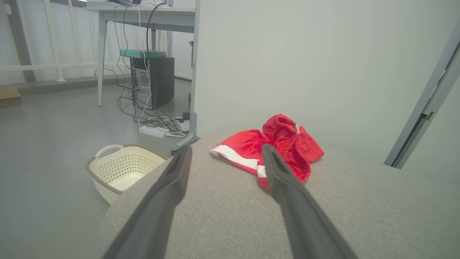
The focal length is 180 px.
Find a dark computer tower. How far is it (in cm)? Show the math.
Pixel: (160, 74)
Edge pixels: (152, 58), (153, 103)
Size in pixels = √((153 - 152)² + (103 - 58)²) = 45 px
Physical size ≈ 41.9 cm
Distance = focal length × physical size / size in pixels = 180 × 41.9 / 45 = 167.6 cm
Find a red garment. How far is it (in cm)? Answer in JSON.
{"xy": [293, 137], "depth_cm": 33.4}
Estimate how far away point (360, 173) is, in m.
0.389
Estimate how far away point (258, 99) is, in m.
0.878
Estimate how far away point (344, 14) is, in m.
0.632
